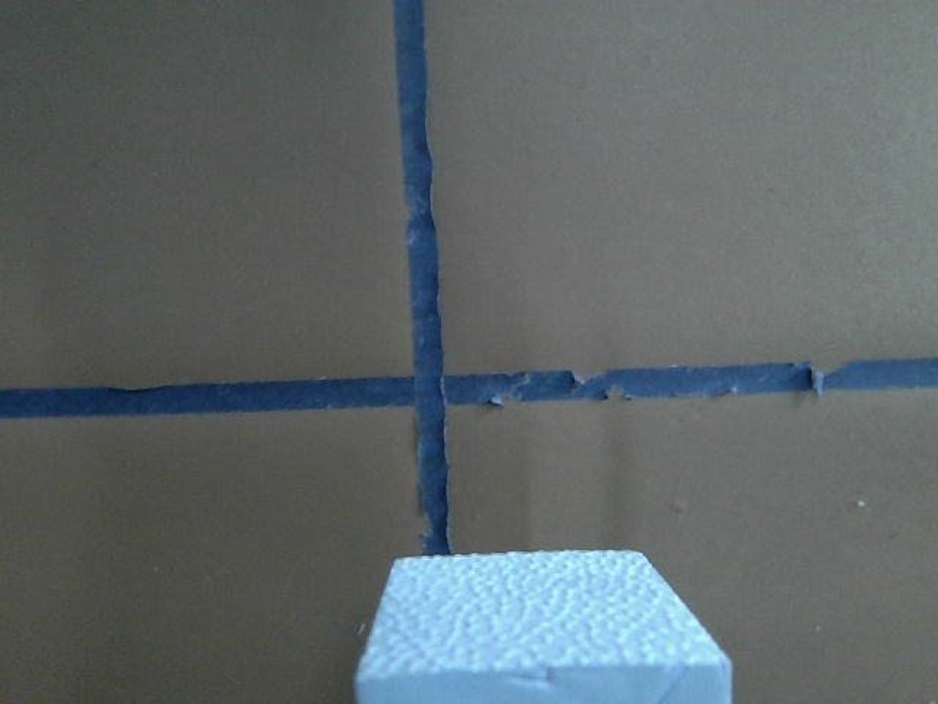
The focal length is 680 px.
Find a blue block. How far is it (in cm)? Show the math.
Location: (513, 627)
Edge pixels: (373, 627), (702, 627)
Span in pixels = 702 - 373 = 329 px
Physical span ≈ 4.5 cm
Depth = focal length * physical span / span in pixels = 680 * 4.5 / 329 = 9.3 cm
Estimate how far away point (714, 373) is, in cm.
22.2
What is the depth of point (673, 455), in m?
0.222
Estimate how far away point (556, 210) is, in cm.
22.3
